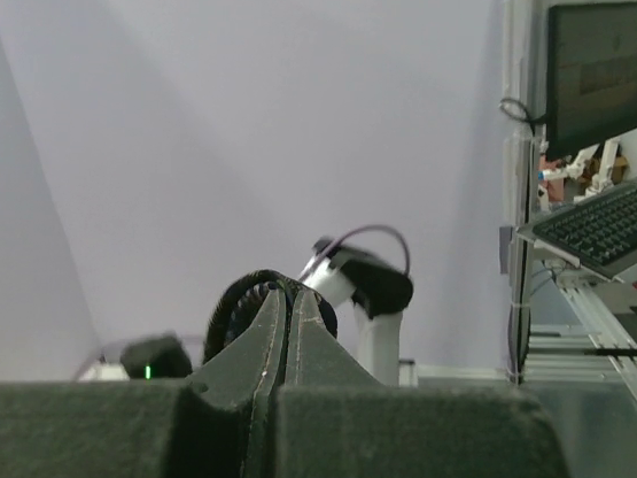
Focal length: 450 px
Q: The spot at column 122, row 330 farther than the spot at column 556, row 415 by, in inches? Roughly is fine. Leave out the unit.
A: 13
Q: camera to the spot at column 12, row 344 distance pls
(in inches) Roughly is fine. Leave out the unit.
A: 37
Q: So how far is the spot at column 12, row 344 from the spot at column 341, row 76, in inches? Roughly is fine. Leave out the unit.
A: 35
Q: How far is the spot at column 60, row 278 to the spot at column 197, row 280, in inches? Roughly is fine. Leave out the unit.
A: 13
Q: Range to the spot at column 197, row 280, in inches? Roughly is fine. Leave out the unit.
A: 43
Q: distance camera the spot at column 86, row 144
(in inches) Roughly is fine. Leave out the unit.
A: 39
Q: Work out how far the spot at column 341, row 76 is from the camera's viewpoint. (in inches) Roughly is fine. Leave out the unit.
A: 34
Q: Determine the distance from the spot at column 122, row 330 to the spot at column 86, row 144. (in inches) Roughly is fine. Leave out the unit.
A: 19
